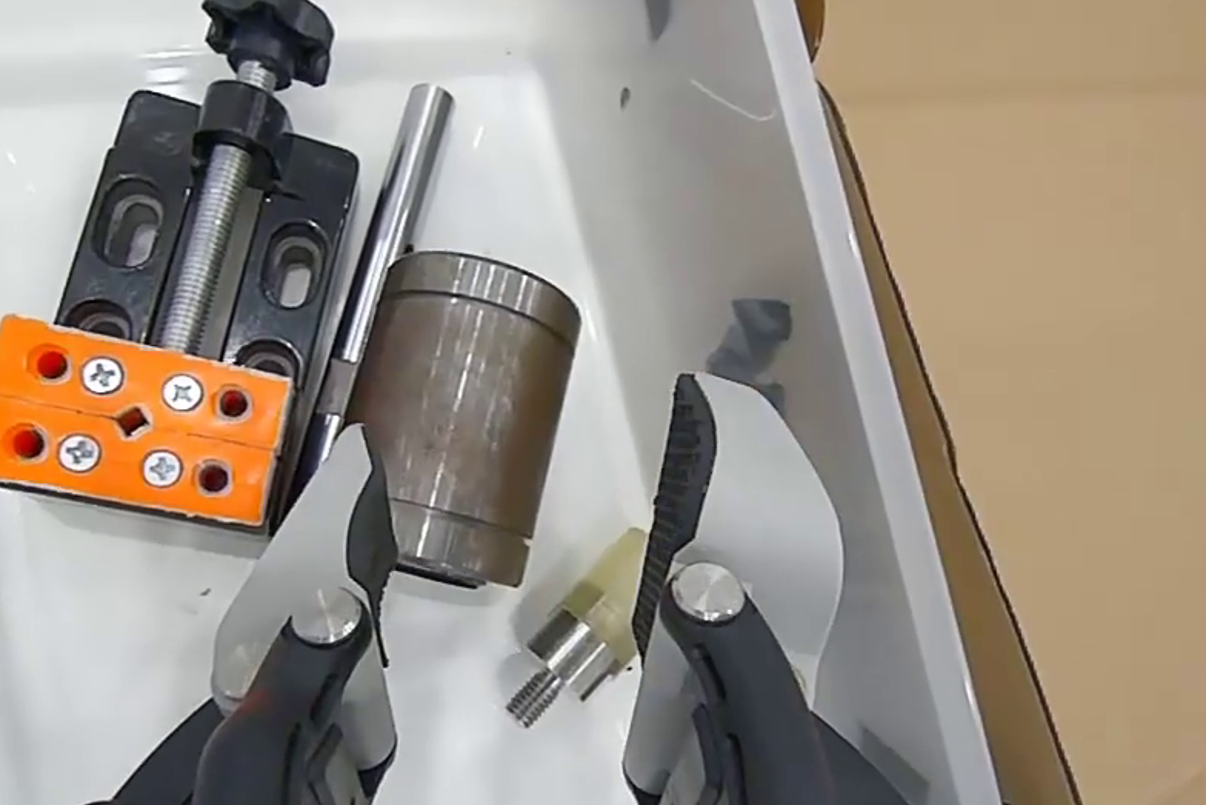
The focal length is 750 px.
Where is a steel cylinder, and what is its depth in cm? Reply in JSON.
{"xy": [469, 404], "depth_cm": 16.8}
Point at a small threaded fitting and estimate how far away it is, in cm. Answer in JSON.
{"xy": [576, 648], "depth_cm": 19.4}
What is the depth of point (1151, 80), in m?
0.256
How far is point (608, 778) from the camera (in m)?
0.209
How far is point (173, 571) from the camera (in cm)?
19.0
